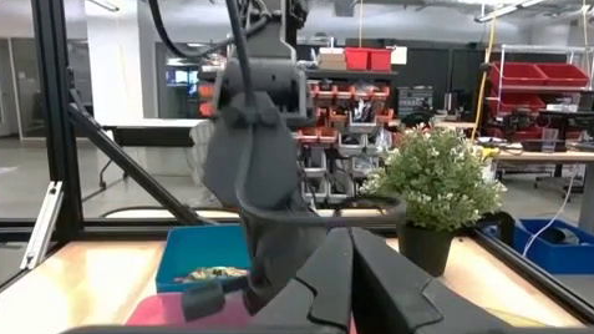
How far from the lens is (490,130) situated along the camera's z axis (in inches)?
137.85

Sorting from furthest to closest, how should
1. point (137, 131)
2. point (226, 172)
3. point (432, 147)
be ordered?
point (137, 131)
point (432, 147)
point (226, 172)

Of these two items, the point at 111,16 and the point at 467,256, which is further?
the point at 111,16

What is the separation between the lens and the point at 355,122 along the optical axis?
275.9 centimetres

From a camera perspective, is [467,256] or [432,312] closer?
[432,312]

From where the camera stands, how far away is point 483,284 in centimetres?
58.2

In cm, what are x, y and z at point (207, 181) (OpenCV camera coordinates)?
(-5.9, 1.0, 26.9)

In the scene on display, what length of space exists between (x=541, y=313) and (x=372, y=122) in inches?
91.17

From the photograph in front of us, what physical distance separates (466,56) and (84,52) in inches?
185.51

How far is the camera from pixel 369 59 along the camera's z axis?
274.3 cm

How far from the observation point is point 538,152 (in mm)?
2926

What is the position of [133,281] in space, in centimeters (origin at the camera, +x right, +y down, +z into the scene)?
(-23.8, 16.7, 58.9)

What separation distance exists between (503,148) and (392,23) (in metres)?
2.666

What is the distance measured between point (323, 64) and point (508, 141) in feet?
5.759

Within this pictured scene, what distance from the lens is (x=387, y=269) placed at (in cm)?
7.7

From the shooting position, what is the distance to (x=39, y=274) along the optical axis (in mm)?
603

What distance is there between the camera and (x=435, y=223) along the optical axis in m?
0.553

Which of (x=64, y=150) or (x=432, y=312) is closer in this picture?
(x=432, y=312)

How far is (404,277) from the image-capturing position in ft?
0.242

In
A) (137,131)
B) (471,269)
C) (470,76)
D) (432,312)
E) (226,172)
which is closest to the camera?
(432,312)

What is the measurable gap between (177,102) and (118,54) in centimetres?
92.6

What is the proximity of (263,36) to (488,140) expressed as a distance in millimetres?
3370

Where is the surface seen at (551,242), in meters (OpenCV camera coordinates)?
(1.985, 0.588, 3.038)
